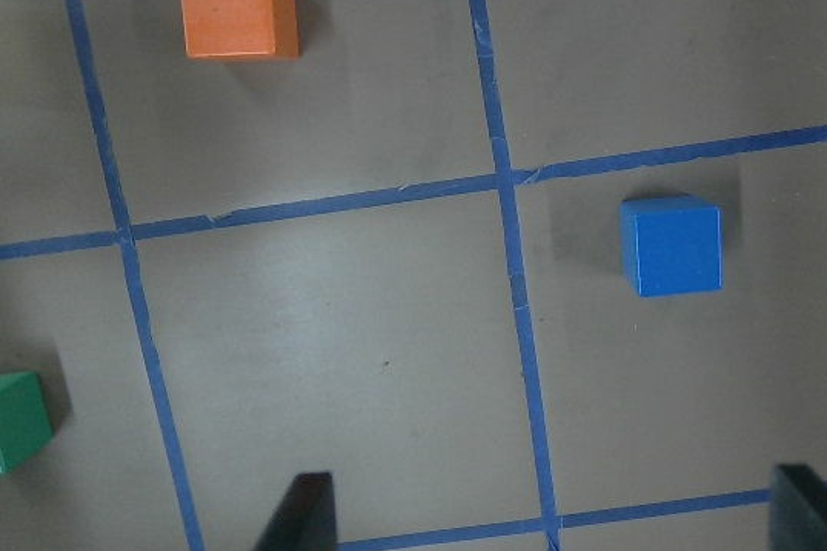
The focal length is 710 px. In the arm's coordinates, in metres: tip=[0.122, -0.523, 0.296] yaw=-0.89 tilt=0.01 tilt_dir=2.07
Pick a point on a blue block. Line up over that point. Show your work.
Blue block: at (670, 234)
Spot straight below the gripper: (518, 264)
Error right in the picture ≈ 0.085 m
Error up in the picture ≈ 0.024 m
Picture right, in the arm's axes = (cos(yaw), sin(yaw)) = (cos(-0.89), sin(-0.89)) = (0.629, -0.777)
Picture up, in the arm's axes = (-sin(yaw), cos(yaw)) = (0.777, 0.629)
Move = error right × picture right + error up × picture up = 0.085 × (0.629, -0.777) + 0.024 × (0.777, 0.629) = (0.072, -0.051) m
Goal = tip + move = (0.122, -0.523) + (0.072, -0.051) = (0.194, -0.574) m
Length of the move = √(0.072² + (-0.051)²) = 0.088 m
Lined up before the move (within 0.02 m)? 0.088 ≥ 0.02, so no
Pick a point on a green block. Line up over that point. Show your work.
Green block: at (25, 427)
Spot straight below the gripper: (518, 264)
Error right in the picture ≈ -0.319 m
Error up in the picture ≈ -0.095 m
Picture right, in the arm's axes = (cos(yaw), sin(yaw)) = (cos(-0.89), sin(-0.89)) = (0.629, -0.777)
Picture up, in the arm's axes = (-sin(yaw), cos(yaw)) = (0.777, 0.629)
Move = error right × picture right + error up × picture up = -0.319 × (0.629, -0.777) + (-0.095) × (0.777, 0.629) = (-0.274, 0.188) m
Goal = tip + move = (0.122, -0.523) + (-0.274, 0.188) = (-0.152, -0.335) m
Length of the move = √((-0.274)² + 0.188²) = 0.332 m
Lined up before the move (within 0.02 m)? 0.332 ≥ 0.02, so no
